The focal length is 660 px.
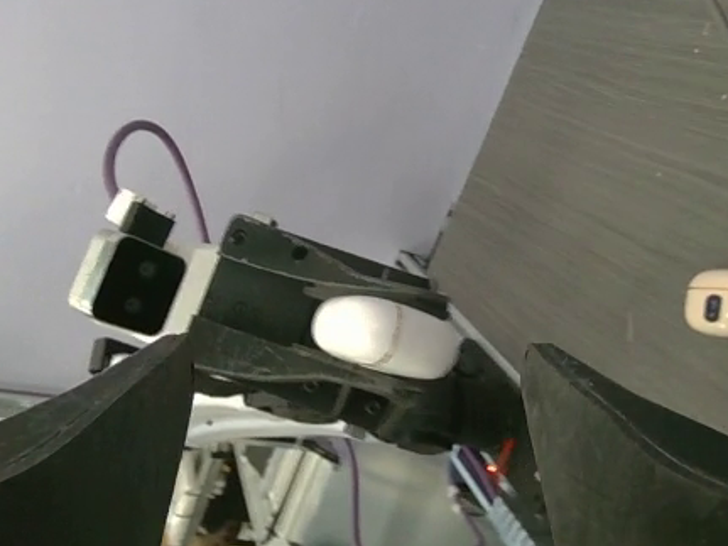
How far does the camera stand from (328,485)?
3.034 feet

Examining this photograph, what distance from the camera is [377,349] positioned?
21.8 cm

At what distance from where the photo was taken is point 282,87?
74.1cm

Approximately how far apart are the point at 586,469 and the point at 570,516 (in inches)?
0.56

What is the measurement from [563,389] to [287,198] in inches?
27.65

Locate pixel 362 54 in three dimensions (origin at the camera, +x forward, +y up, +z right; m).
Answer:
(0.755, 0.249, -0.002)

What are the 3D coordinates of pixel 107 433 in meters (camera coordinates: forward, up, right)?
(0.100, -0.024, -0.039)

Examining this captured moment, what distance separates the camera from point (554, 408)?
12.3 cm

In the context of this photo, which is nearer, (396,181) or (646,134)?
(646,134)

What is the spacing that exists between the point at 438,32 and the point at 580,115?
0.229 meters

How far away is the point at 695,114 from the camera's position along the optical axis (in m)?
0.509

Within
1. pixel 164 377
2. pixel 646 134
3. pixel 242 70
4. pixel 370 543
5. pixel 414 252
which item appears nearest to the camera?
pixel 164 377

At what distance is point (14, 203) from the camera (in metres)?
0.698

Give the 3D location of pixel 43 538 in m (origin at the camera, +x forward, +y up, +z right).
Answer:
(0.081, -0.033, -0.039)

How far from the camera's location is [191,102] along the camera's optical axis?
0.714m

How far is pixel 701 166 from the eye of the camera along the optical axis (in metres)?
0.494

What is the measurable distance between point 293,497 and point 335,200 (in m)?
0.482

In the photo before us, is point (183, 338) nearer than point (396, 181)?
Yes

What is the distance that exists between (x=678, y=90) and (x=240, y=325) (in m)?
0.418

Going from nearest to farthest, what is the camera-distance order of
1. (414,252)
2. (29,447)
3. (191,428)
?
(29,447), (191,428), (414,252)

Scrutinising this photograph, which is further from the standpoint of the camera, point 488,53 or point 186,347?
point 488,53

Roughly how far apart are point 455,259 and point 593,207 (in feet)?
0.691

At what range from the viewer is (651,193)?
1.742 ft
